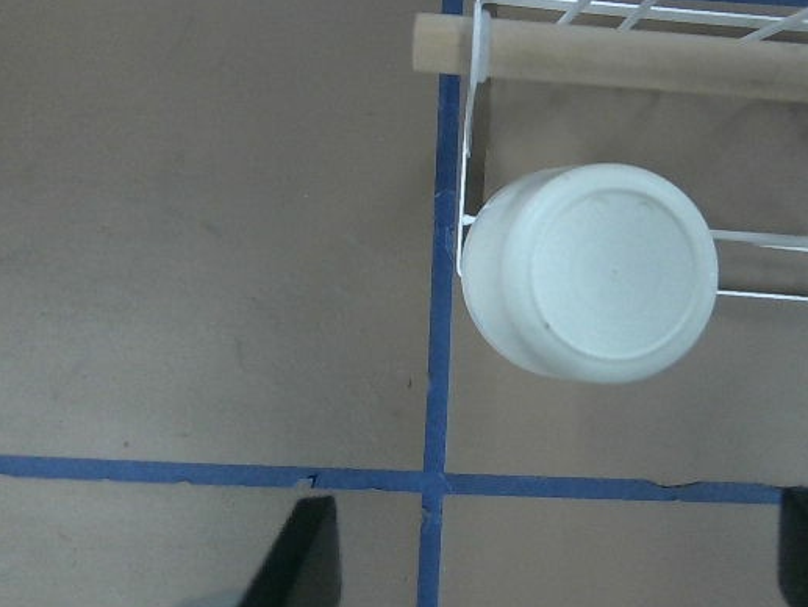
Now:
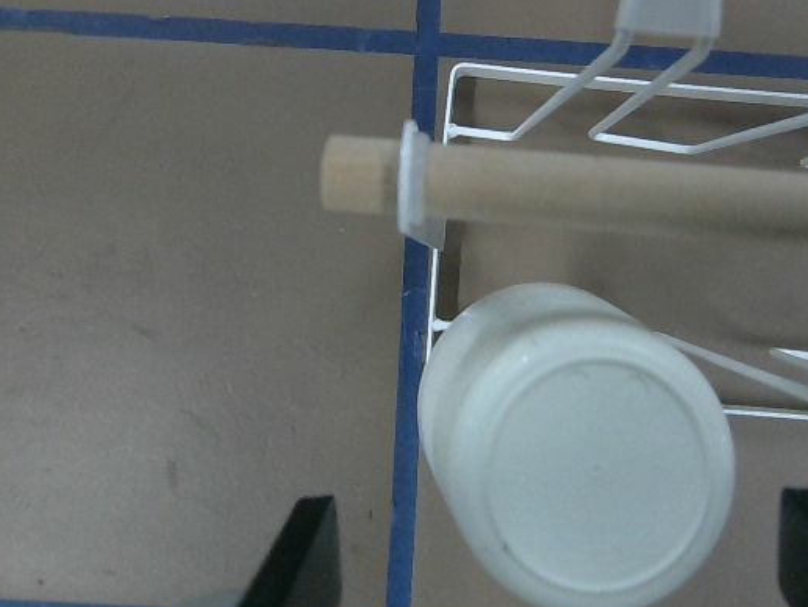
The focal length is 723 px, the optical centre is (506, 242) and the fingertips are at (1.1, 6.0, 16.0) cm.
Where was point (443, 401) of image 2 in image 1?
[492, 239]
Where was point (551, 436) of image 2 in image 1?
[580, 246]
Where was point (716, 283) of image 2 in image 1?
[707, 184]
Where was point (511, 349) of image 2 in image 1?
[550, 184]
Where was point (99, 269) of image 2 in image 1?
[169, 175]
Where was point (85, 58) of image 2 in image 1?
out of view
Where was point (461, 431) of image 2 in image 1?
[514, 239]
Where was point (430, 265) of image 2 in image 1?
[459, 169]
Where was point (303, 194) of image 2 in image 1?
[348, 107]
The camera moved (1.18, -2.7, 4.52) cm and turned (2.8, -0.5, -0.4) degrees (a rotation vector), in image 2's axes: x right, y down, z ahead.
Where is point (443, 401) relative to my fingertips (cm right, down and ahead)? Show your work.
Same point in image 1: (492, 239)
Lens distortion: small
Without the rotation = (492, 239) rotated by (-2.8, 0.5, 0.4) degrees = (498, 274)
Shift in y = 274 - 401 = -127 px
Pixels from centre = 274 - 242 = 32 px
Depth = (focal length * move down - pixels from centre * move ahead) / shift = (723 * (-2.7) - 32 * 4.52) / (-127) = (-1952.1 - 144.64) / (-127) = -2096.74 / (-127) = 16.5 cm
Right of the camera = (x - centre x) * depth / focal length = (443 - 506) * 16.5 / 723 = -1.4 cm
Down from the camera = (y - centre y) * depth / focal length = (401 - 242) * 16.5 / 723 = 3.6 cm
Offset = (right, down, depth) - fingertips = (-1.4, 3.6, 16.5) - (1.1, 6.0, 16.0) = (-2.5, -2.4, 0.5) cm
Between the fingers? no
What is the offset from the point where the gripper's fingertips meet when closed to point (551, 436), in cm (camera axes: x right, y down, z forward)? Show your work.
Same point in image 1: (580, 246)
Lens distortion: small
Without the rotation = (580, 246) rotated by (-2.8, 0.5, 0.4) degrees = (586, 282)
Shift in y = 282 - 436 = -154 px
Pixels from centre = 282 - 242 = 40 px
Depth = (focal length * move down - pixels from centre * move ahead) / shift = (723 * (-2.7) - 40 * 4.52) / (-154) = (-1952.1 - 180.8) / (-154) = -2132.9 / (-154) = 13.9 cm
Right of the camera = (x - centre x) * depth / focal length = (551 - 506) * 13.9 / 723 = 0.9 cm
Down from the camera = (y - centre y) * depth / focal length = (436 - 242) * 13.9 / 723 = 3.7 cm
Offset = (right, down, depth) - fingertips = (0.9, 3.7, 13.9) - (1.1, 6.0, 16.0) = (-0.2, -2.3, -2.1) cm
Between the fingers? no
